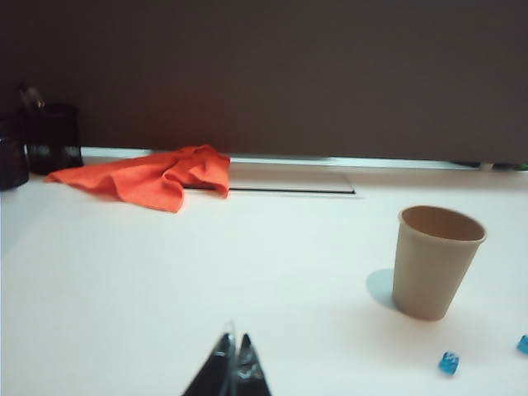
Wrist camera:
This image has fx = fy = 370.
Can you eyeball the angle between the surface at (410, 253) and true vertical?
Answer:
9 deg
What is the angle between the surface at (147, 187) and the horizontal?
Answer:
13 deg
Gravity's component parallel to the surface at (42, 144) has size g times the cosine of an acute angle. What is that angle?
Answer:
2 deg
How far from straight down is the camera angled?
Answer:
65 deg
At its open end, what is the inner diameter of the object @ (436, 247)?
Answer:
7 cm
